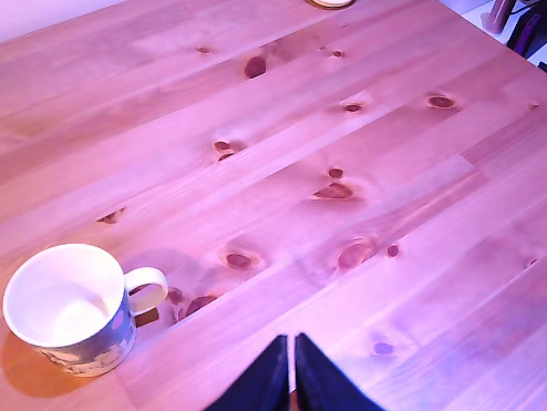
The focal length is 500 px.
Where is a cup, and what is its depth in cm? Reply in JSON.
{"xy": [69, 304], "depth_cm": 42.7}
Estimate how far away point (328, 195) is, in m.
0.519
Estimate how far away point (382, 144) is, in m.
0.561
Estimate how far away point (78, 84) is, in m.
0.596
